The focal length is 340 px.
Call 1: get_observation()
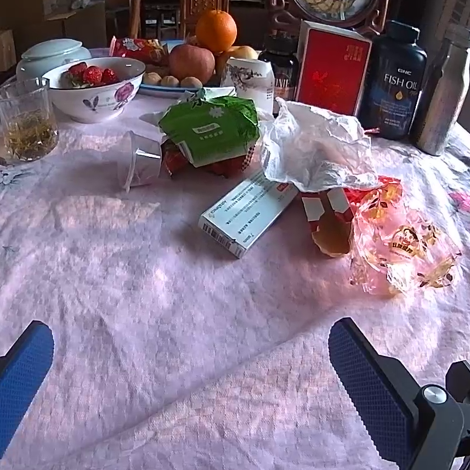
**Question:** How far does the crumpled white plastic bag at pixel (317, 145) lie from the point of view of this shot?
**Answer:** About 31.8 cm.

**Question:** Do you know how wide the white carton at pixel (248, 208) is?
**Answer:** Maybe 4.6 cm.

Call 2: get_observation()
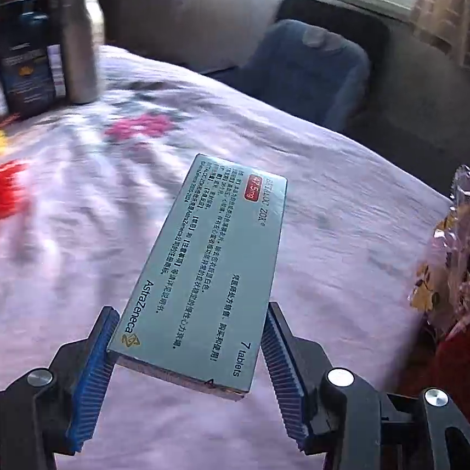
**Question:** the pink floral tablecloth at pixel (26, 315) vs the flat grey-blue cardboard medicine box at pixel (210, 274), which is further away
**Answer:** The pink floral tablecloth lies farther out.

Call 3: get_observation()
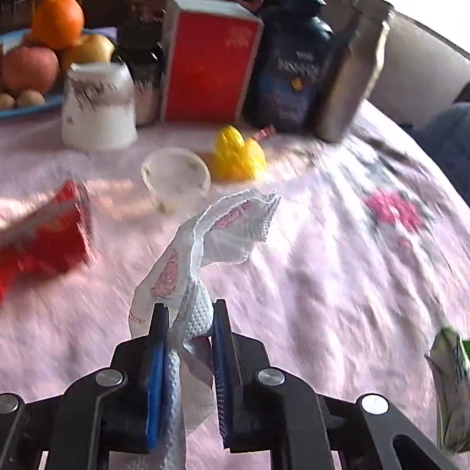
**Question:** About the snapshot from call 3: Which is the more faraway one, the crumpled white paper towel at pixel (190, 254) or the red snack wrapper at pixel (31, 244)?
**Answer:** The red snack wrapper is farther.

